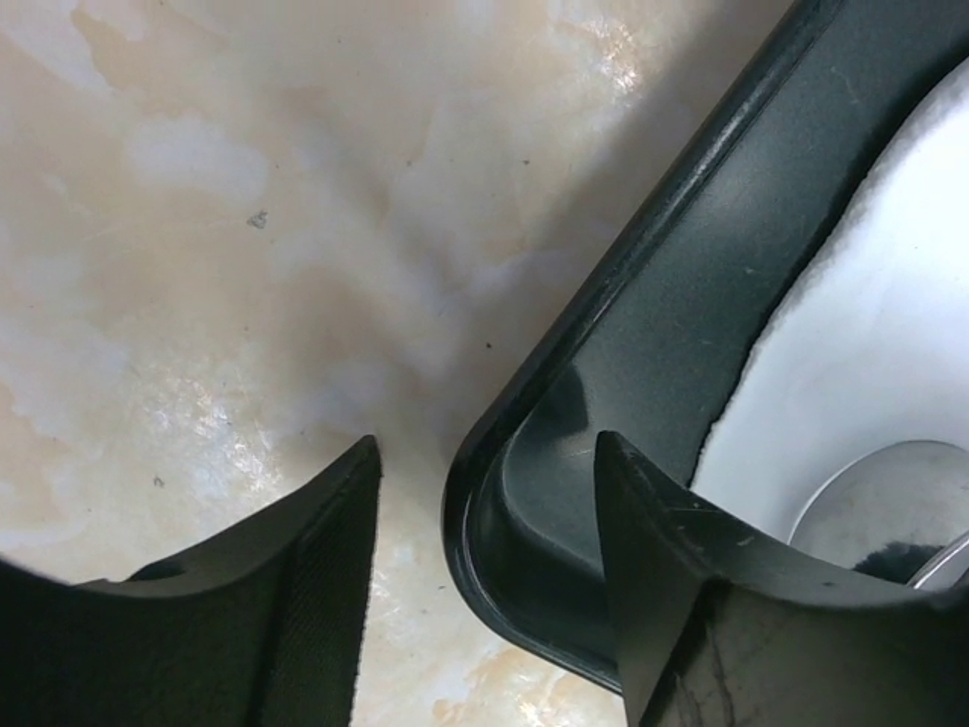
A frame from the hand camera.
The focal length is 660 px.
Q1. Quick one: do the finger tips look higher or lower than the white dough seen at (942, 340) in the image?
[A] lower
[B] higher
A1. A

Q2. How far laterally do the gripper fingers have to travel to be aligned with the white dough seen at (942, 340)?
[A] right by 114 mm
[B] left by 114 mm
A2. A

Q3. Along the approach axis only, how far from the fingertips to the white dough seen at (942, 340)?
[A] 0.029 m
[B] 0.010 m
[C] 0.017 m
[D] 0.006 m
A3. A

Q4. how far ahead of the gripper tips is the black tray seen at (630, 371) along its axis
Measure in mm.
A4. 19 mm

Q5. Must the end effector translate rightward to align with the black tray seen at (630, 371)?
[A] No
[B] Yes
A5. B

